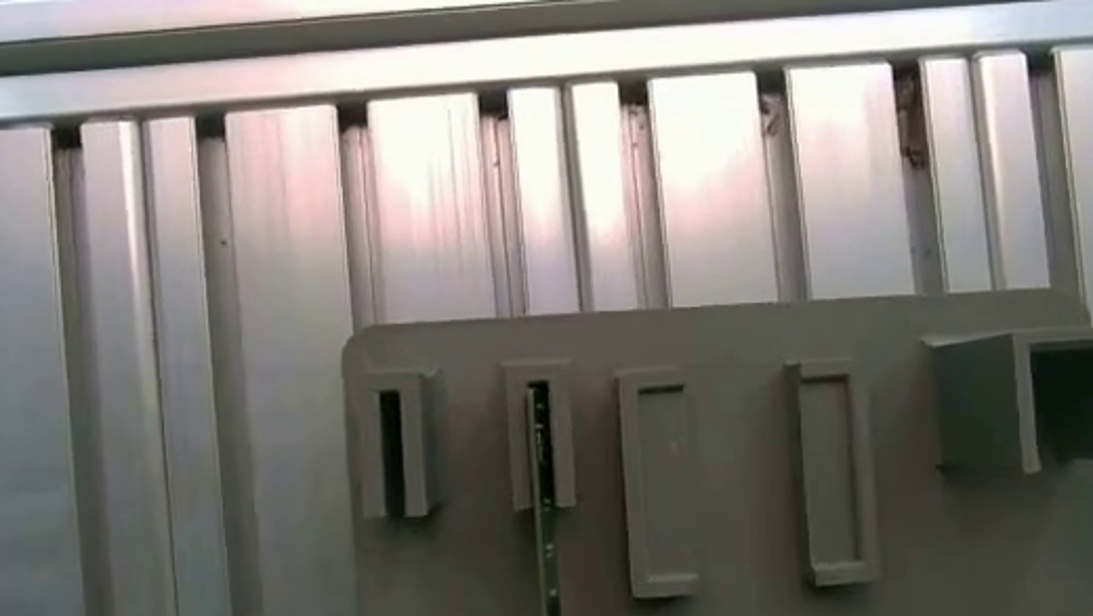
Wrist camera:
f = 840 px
[request] Which is it in the photo: is the grey fixture block near (839, 493) up or down from the gray fixture block near (1030, 398)? Format: JSON
[reply] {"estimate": "down"}
[request] In the picture, would the gray fixture block near (1030, 398) be moved right or left to get to the grey fixture block near (839, 493)? Format: JSON
[reply] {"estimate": "left"}
[request] Fingers open to 3 cm. Is the grey fixture block near (839, 493) too wide for them? Format: JSON
[reply] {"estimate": false}
